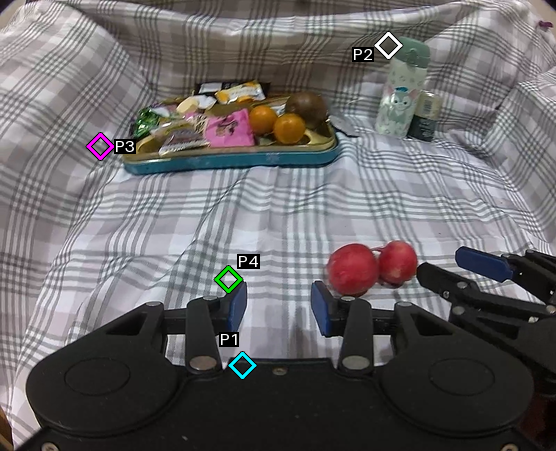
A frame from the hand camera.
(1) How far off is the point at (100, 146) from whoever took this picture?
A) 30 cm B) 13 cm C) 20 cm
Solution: A
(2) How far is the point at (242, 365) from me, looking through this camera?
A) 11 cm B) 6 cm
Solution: B
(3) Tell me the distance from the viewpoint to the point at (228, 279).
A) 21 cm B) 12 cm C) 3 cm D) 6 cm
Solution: A
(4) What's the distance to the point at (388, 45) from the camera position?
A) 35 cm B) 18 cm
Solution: A
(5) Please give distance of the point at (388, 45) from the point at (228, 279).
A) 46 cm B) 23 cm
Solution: A
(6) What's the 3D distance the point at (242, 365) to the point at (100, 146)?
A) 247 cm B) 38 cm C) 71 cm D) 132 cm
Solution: B
